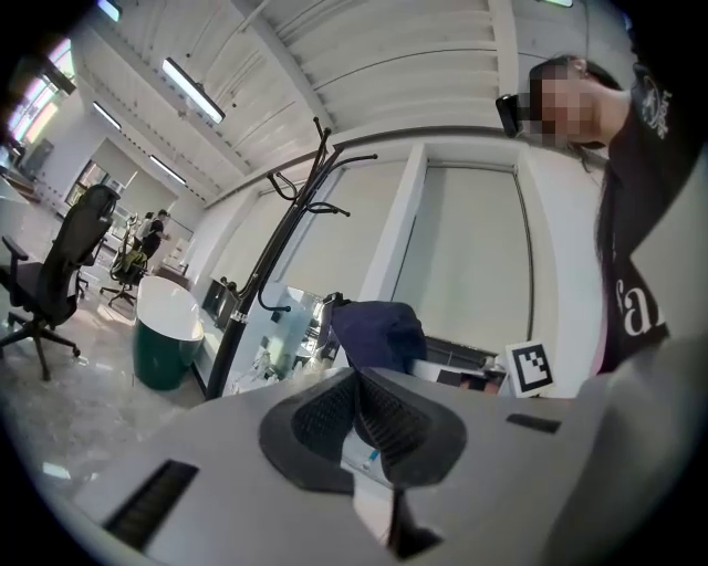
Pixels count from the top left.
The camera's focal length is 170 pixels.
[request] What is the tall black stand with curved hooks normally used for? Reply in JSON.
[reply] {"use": "hanging coats, hats and bags"}
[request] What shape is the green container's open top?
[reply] Its open top is rounded, like an oval.
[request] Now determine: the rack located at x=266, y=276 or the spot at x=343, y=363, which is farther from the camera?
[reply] The spot at x=343, y=363.
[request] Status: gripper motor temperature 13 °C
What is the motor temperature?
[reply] 13 °C
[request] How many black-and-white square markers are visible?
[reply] One
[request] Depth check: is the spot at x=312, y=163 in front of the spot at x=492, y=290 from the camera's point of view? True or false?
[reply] False.
